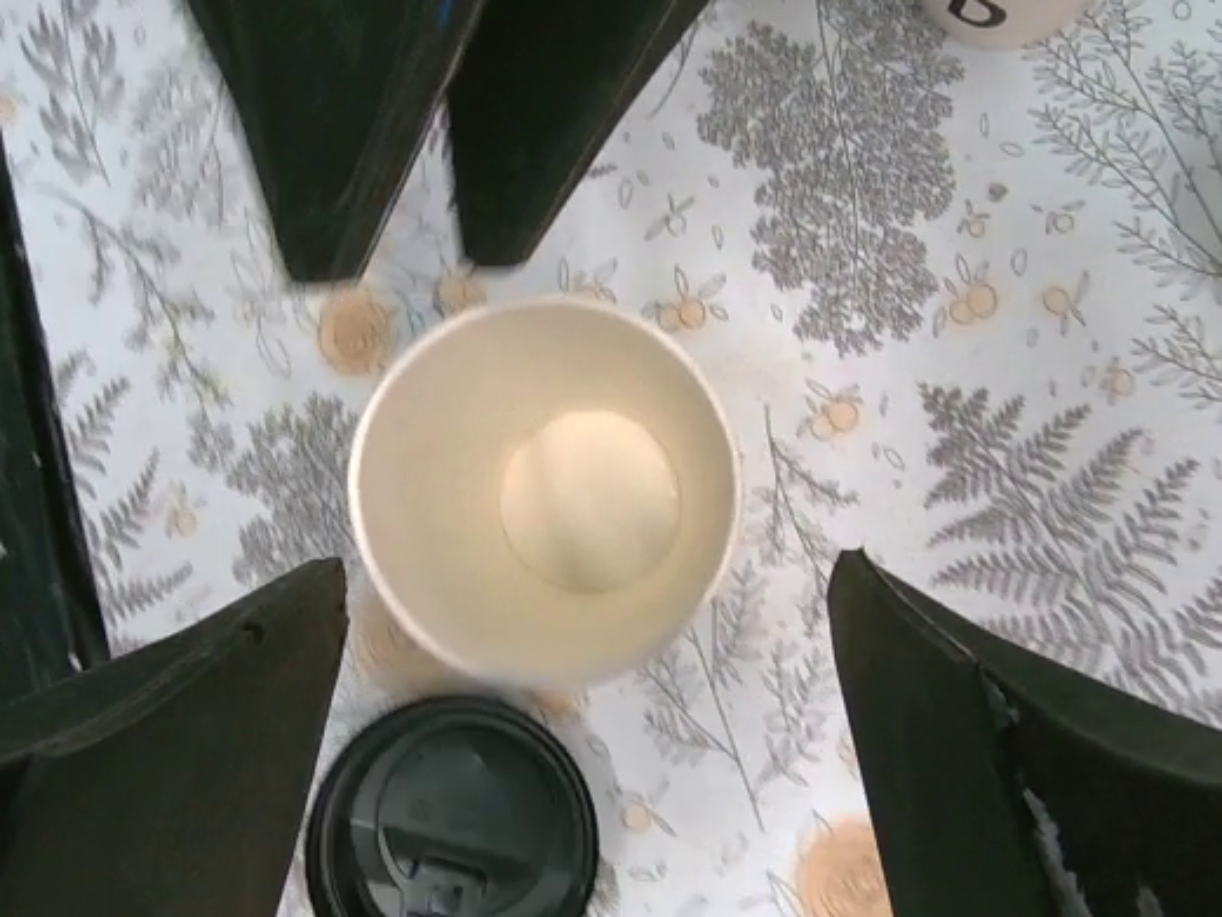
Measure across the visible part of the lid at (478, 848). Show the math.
True span: about 9.4 cm
Opposite edges: (309, 865), (596, 837)
Apparent span = sqrt((596 - 309)^2 + (865 - 837)^2) = 288 px
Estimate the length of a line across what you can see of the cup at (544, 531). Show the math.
True span: about 8.8 cm
Opposite edges: (544, 299), (544, 687)
Apparent span = 687 - 299 = 388 px
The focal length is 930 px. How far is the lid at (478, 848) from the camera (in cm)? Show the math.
Distance = focal length * true span / apparent span = 930 * 9.4 / 288 = 30.4 cm
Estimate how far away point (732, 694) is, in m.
0.305
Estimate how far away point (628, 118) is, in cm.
32.3
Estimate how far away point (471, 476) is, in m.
0.288
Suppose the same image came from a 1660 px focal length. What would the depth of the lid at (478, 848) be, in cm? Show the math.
Distance = focal length * true span / apparent span = 1660 * 9.4 / 288 = 54.2 cm
